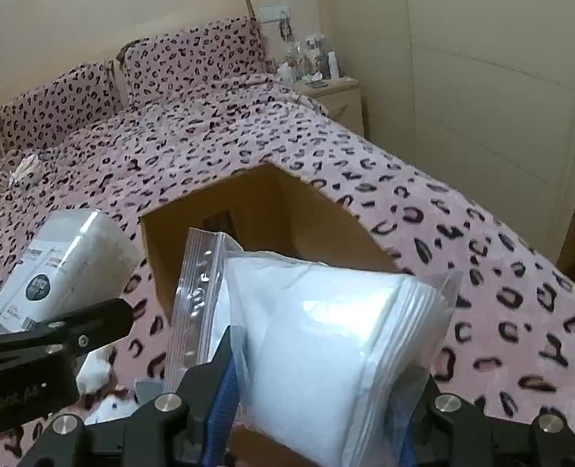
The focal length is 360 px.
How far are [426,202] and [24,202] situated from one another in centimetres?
121.3

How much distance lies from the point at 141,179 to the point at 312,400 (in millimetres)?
857

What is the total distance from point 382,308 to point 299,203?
0.260 meters

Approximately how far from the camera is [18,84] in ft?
4.708

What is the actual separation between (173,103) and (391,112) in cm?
101.2

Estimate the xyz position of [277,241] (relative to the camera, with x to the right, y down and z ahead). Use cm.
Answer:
(-1.1, 0.9, 40.1)

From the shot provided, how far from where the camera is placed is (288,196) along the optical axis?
1.162ft

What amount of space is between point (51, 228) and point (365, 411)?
6.67 inches

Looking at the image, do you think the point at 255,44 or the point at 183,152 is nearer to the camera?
the point at 183,152

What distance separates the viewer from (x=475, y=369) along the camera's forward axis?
0.308 metres

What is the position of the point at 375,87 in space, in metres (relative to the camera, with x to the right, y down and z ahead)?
(0.431, -0.730, 1.625)

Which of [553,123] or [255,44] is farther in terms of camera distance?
[255,44]

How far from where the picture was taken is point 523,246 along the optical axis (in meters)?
0.438

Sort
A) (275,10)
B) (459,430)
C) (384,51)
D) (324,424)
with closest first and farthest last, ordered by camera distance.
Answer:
1. (459,430)
2. (324,424)
3. (384,51)
4. (275,10)

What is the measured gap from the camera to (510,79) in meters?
0.812

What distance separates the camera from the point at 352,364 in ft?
0.268

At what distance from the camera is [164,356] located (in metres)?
0.396

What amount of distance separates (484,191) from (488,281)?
89.2 centimetres

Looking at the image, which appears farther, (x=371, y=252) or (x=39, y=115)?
(x=39, y=115)

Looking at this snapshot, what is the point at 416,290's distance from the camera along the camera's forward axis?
84 millimetres

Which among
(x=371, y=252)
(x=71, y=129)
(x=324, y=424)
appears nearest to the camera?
(x=324, y=424)

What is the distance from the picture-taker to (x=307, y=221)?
0.342m

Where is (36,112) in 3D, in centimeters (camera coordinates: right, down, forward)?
(-133.7, -64.1, 145.9)
